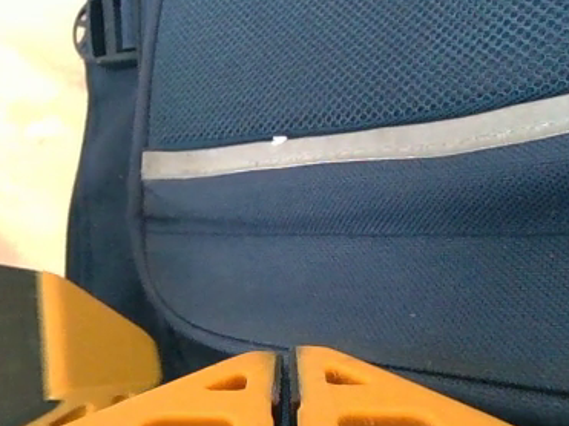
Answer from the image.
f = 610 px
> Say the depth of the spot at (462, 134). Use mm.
I'd say 137 millimetres.
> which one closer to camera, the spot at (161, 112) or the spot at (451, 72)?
The spot at (451, 72) is nearer.
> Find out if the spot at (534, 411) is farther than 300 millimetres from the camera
no
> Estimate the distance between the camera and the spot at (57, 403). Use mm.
I'd say 138 millimetres.
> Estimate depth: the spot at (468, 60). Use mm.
That's 138 millimetres.
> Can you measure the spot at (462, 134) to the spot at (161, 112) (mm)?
Roughly 105 millimetres.
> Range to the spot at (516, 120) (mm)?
Around 129 millimetres.
